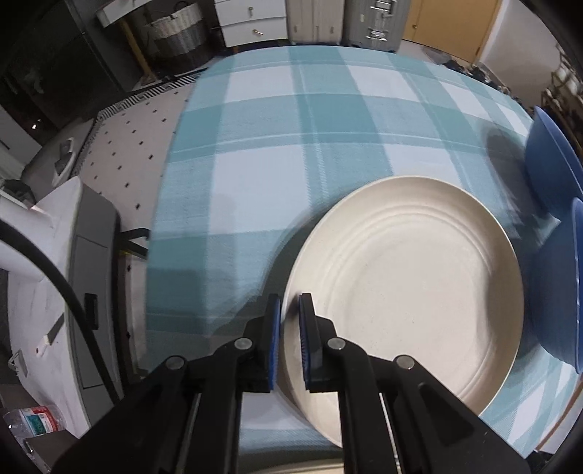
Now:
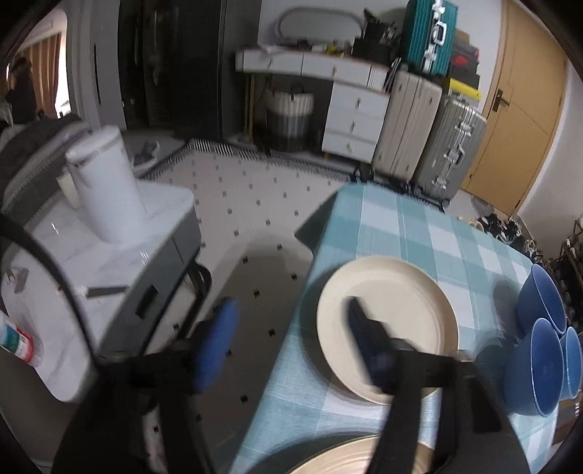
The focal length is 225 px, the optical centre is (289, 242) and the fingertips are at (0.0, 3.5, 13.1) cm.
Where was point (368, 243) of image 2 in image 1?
[237, 127]
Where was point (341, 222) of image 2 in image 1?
[195, 116]
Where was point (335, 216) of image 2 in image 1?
[187, 112]
